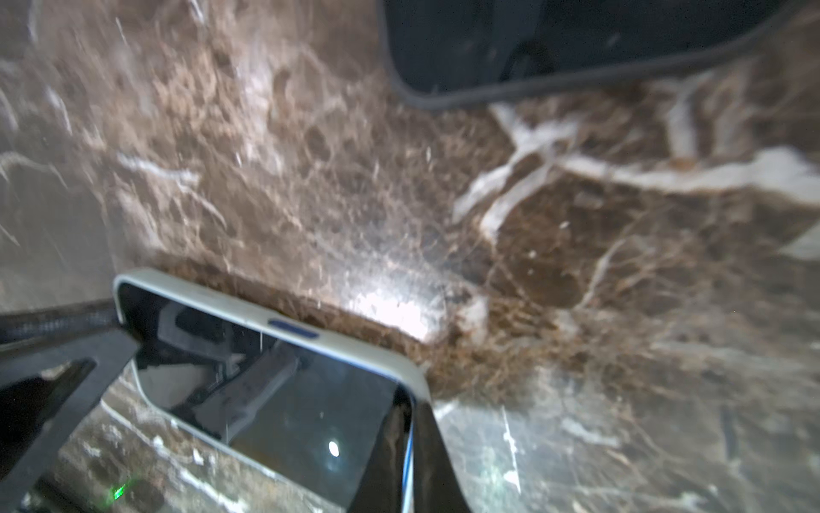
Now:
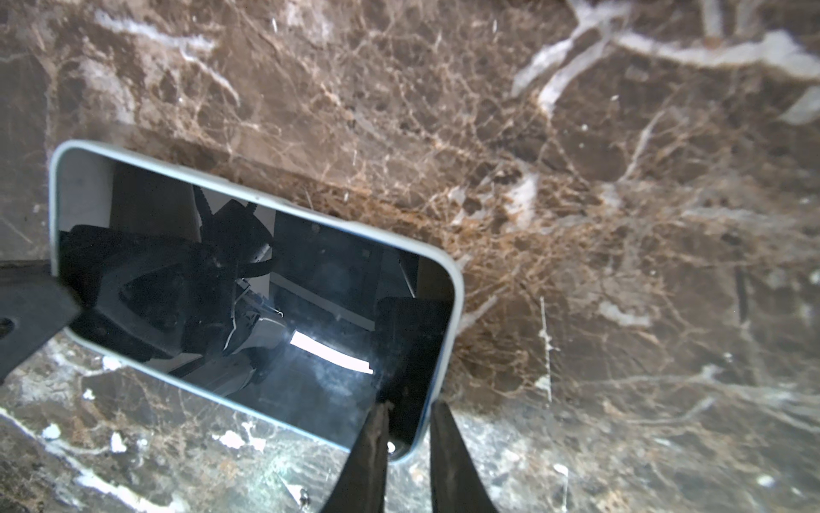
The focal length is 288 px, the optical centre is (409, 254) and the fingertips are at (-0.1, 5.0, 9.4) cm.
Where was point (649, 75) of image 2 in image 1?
[604, 202]
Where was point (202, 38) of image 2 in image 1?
[189, 171]
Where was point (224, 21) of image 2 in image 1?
[201, 156]
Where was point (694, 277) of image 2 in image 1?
[668, 409]
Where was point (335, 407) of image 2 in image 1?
[332, 480]
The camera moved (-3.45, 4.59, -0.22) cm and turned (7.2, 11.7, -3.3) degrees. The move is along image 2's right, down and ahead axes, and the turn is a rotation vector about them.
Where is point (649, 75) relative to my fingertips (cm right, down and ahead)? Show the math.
Same point in image 1: (604, 202)
Lens distortion: small
Corrected for the turn = (604, 202) rotated by (-7.2, -11.7, 3.3) degrees = (527, 251)
Parallax in y = 251 - 75 = 176 px
Pixels from centre = 251 - 254 = -3 px
Depth = (focal length × move down - pixels from centre × move ahead) / parallax = (288 × 4.59 - (-3) × (-0.22)) / 176 = (1321.92 - 0.66) / 176 = 1321.26 / 176 = 7.5 cm
Right of the camera ≈ 6.3 cm
Down from the camera ≈ -4.4 cm
From the fingertips = (right, down, depth) - fingertips = (6.3, -4.4, 7.5) - (-0.1, 5.0, 9.4) = (6.4, -9.4, -1.9) cm
Would closing now pinch that exact spot? no
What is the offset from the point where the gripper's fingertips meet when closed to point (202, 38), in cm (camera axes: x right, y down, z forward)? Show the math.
Same point in image 1: (189, 171)
Lens distortion: small
Corrected for the turn = (189, 171) rotated by (-7.2, -11.7, 3.3) degrees = (93, 180)
Parallax in y = 180 - 38 = 142 px
Pixels from centre = 180 - 254 = -74 px
Depth = (focal length × move down - pixels from centre × move ahead) / parallax = (288 × 4.59 - (-74) × (-0.22)) / 142 = (1321.92 - 16.28) / 142 = 1305.64 / 142 = 9.2 cm
Right of the camera ≈ -6.6 cm
Down from the camera ≈ -6.5 cm
From the fingertips = (right, down, depth) - fingertips = (-6.6, -6.5, 9.2) - (-0.1, 5.0, 9.4) = (-6.5, -11.5, -0.2) cm
Would closing now pinch that exact spot? no
